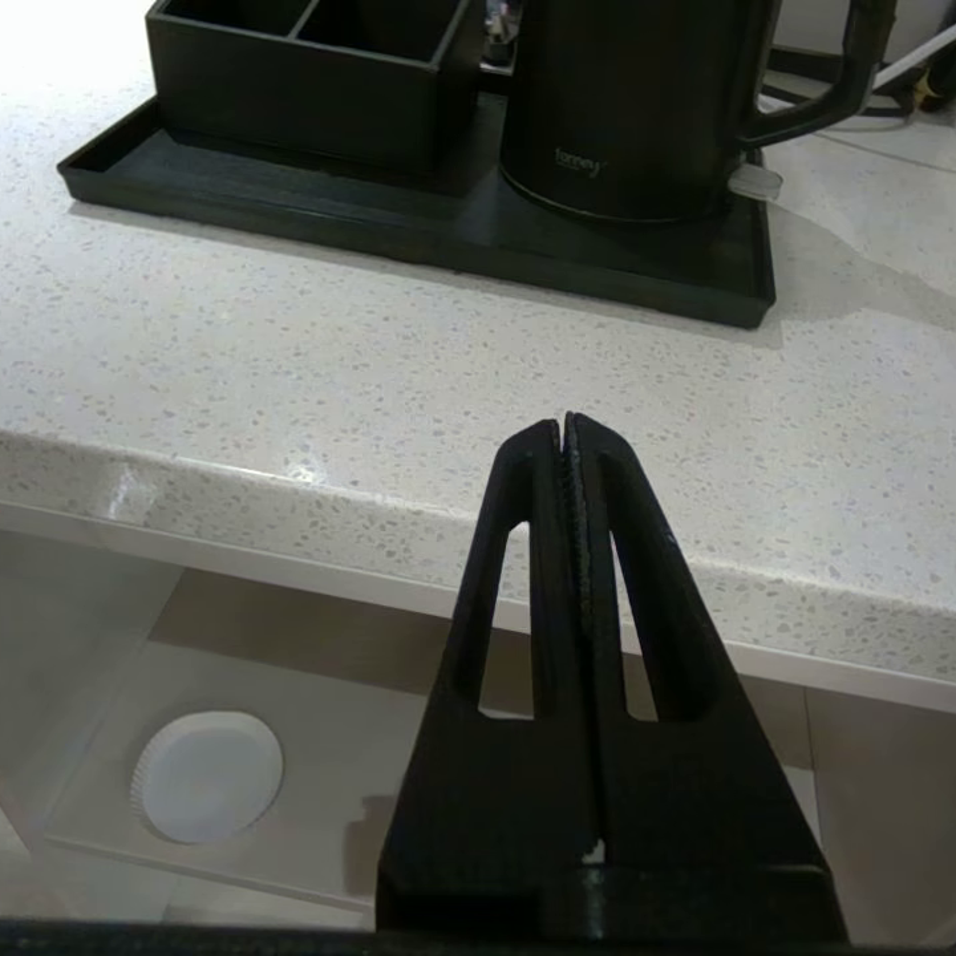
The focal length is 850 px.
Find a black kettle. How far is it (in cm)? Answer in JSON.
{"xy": [634, 124], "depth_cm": 42.1}
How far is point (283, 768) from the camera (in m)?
0.652
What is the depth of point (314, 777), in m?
0.651
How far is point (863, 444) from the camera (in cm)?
35.1
